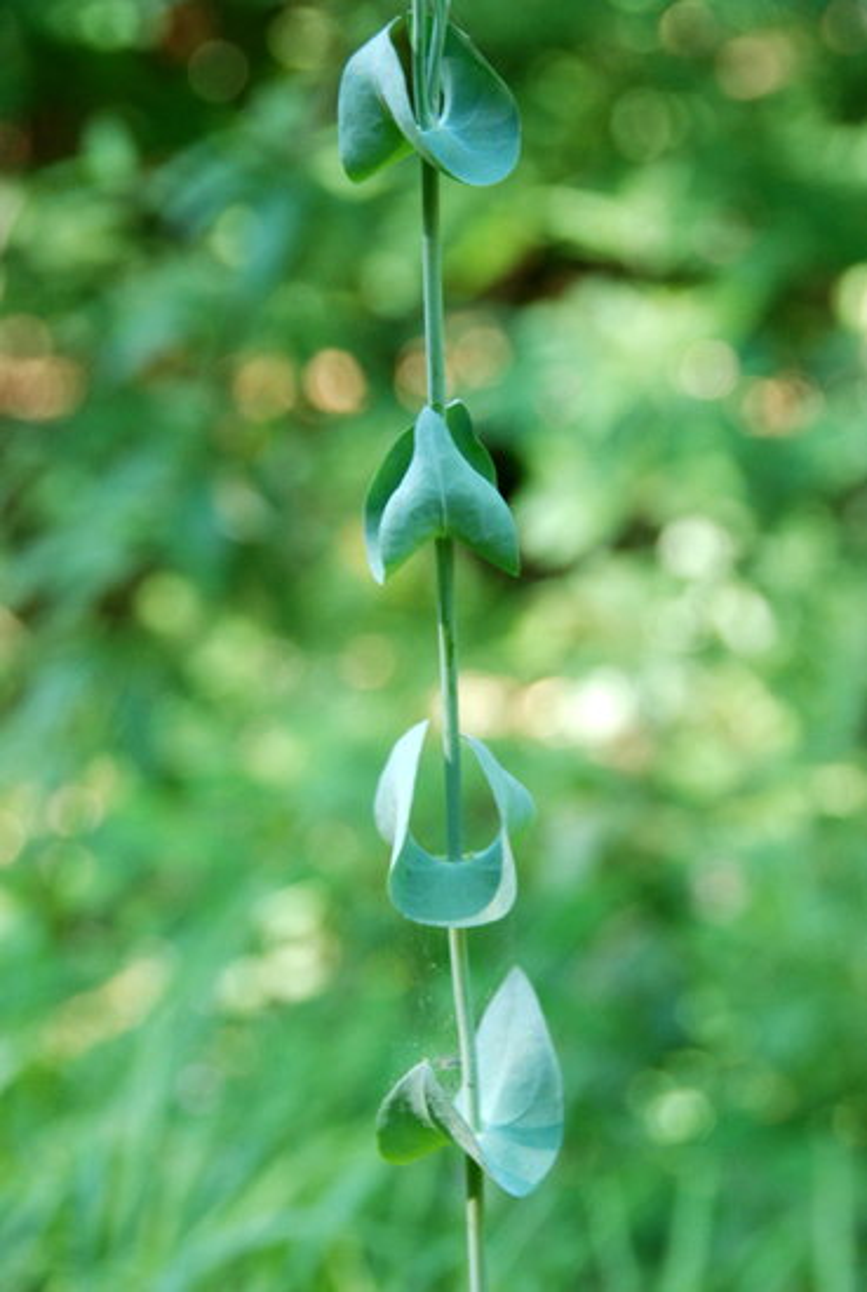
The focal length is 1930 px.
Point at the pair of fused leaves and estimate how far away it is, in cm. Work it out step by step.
Position in the image: (501, 1098)
Edges: (407, 1161), (548, 1034)
Size in pixels = √((548 - 407)² + (1161 - 1034)²) = 190 px
True size ≈ 2.9 cm
Distance = focal length · true size / size in pixels = 1930 · 2.9 / 190 = 29.5 cm
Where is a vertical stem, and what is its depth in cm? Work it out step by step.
Position in the image: (433, 287)
Edges: (426, 163), (438, 412)
Size in pixels = √((438 - 426)² + (412 - 163)²) = 249 px
True size ≈ 3.3 cm
Distance = focal length · true size / size in pixels = 1930 · 3.3 / 249 = 25.6 cm
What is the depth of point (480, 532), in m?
0.27
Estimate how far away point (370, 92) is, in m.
0.28
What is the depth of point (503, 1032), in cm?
30.6
